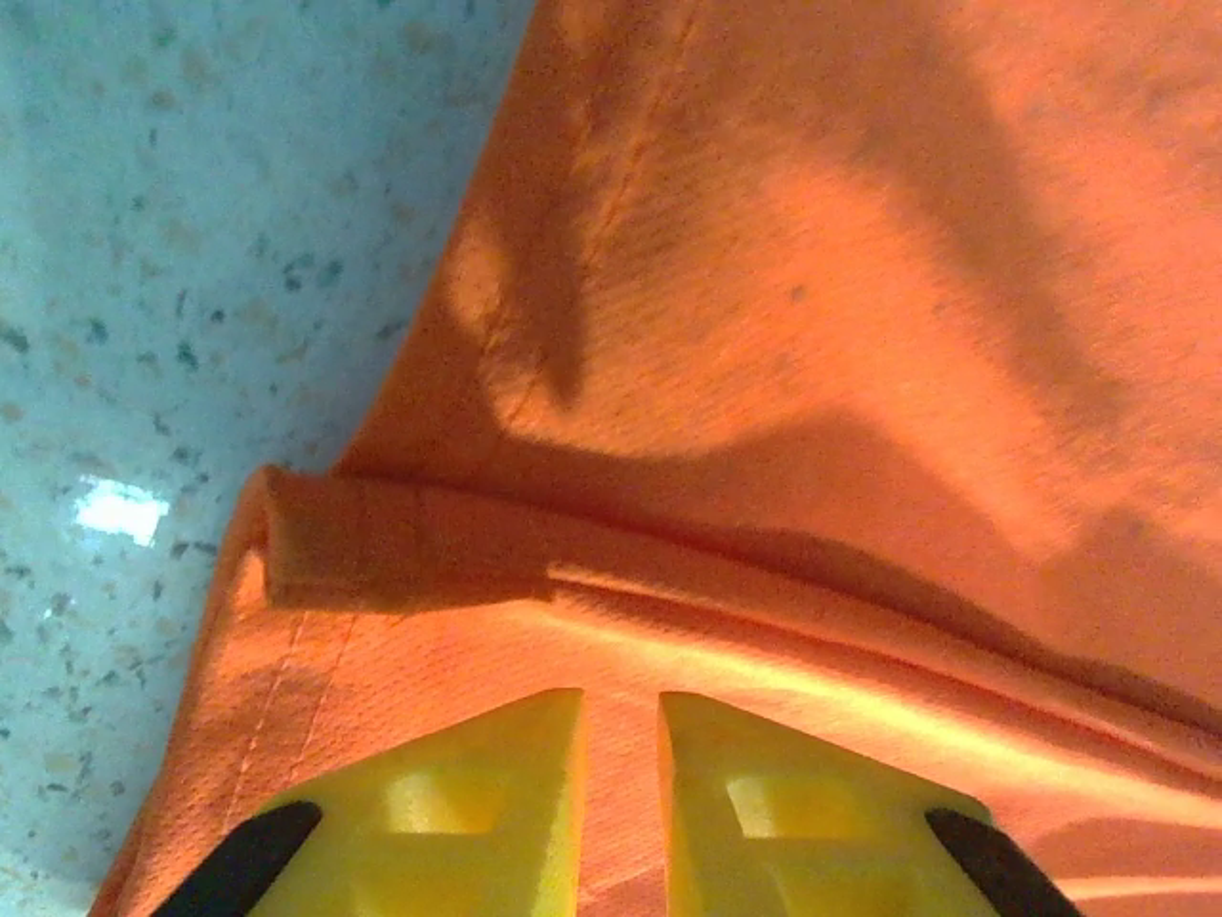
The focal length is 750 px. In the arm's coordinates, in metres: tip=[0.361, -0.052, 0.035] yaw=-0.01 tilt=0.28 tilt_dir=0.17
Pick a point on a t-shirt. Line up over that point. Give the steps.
T-shirt: at (860, 230)
Where the gripper would land: (589, 646)
Gap right in the picture: about 0.038 m
Gap up in the picture: about 0.056 m
Picture right, in the arm's axes = (cos(yaw), sin(yaw)) = (cos(-0.01), sin(-0.01)) = (1.000, -0.010)
Picture up, in the arm's axes = (-sin(yaw), cos(yaw)) = (0.010, 1.000)
Move = gap right * picture right + gap up * picture up = 0.038 * (1.000, -0.010) + 0.056 * (0.010, 1.000) = (0.039, 0.056) m
New position = tip + move = (0.361, -0.052) + (0.039, 0.056) = (0.400, 0.004) m
Distance to move = sqrt(0.039^2 + 0.056^2) = 0.068 m
Lined up to begin with (within 0.02 m)? 0.068 >= 0.02, so no
